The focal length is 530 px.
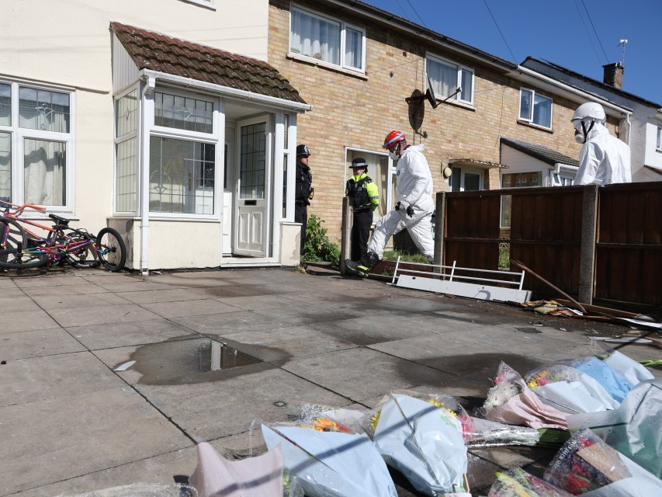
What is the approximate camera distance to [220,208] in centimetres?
888

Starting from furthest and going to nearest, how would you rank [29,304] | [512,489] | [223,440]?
[29,304] → [223,440] → [512,489]

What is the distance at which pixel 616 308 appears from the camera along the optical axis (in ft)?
19.7

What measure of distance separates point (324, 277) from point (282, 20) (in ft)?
18.5

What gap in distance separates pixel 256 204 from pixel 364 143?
3765 mm

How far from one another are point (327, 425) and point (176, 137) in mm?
6920

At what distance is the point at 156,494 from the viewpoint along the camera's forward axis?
6.09 feet

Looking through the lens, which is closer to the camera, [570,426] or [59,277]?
[570,426]

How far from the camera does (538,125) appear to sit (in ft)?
57.5

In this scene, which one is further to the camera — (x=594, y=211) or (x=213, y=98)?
(x=213, y=98)

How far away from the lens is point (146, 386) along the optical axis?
123 inches

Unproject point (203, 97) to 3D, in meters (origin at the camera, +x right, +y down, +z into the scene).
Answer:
(-2.07, -2.45, 8.61)

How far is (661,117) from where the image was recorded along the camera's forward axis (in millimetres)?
21870

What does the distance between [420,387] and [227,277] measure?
210 inches

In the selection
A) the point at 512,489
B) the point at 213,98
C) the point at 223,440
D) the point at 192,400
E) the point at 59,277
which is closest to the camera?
the point at 512,489

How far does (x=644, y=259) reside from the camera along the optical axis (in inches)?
230

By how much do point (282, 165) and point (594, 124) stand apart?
16.4ft

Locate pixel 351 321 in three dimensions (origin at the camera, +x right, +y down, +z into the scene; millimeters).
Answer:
(195, 714, 5206)

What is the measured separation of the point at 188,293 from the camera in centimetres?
644

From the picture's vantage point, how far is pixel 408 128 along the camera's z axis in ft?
44.4

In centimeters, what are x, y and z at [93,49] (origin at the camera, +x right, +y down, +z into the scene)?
(-386, -323, 857)

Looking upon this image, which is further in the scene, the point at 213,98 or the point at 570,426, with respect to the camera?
the point at 213,98

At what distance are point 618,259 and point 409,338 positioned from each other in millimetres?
2986
